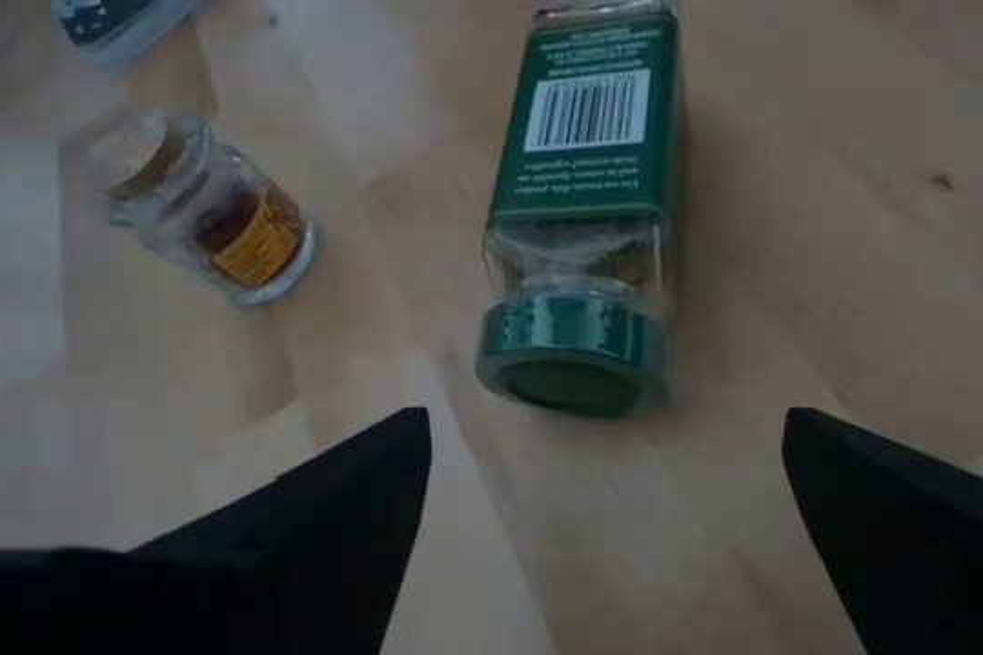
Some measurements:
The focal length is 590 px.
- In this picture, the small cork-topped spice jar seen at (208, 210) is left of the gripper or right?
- left
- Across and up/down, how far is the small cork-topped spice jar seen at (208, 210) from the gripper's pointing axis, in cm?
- left: 11.1 centimeters; up: 2.8 centimeters
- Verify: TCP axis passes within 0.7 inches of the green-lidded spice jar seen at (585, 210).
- no
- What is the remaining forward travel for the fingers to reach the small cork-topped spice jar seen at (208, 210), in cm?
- 7.7 centimeters
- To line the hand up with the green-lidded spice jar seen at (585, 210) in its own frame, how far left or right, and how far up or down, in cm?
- left: 0.3 centimeters; up: 3.6 centimeters
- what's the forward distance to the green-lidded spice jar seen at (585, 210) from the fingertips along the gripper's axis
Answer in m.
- 0.030 meters
